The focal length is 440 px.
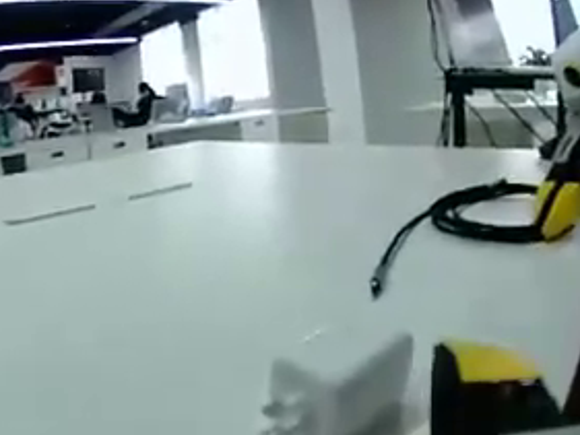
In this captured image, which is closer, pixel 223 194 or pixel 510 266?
pixel 510 266

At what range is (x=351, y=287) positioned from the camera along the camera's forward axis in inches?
11.40

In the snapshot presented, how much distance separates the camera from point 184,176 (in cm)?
76.5

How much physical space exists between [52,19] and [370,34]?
4.31m

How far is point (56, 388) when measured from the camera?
17.8cm

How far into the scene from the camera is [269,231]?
16.58 inches

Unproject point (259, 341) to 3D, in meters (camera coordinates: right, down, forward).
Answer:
(-0.014, 0.068, 0.232)

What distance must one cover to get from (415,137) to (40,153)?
422.1cm

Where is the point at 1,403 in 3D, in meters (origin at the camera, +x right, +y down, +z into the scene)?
(-0.127, 0.095, 0.159)

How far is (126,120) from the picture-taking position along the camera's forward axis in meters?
3.39

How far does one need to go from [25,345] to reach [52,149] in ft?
8.39

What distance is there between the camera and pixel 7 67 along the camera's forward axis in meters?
4.91

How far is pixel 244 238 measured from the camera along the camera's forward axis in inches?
16.08

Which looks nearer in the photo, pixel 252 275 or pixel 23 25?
pixel 252 275

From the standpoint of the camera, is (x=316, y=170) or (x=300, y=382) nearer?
(x=300, y=382)

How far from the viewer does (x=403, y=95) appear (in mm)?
5103

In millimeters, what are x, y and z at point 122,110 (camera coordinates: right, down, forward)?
(-1391, -897, 3370)

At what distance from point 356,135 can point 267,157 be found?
406.7 centimetres

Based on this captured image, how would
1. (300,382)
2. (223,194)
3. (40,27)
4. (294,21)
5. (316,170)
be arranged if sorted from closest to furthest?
(300,382) < (223,194) < (316,170) < (294,21) < (40,27)

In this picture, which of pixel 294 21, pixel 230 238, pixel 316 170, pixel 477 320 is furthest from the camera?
pixel 294 21

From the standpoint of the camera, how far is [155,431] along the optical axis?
158 mm

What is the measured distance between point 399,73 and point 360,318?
5300 millimetres

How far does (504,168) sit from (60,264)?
598mm
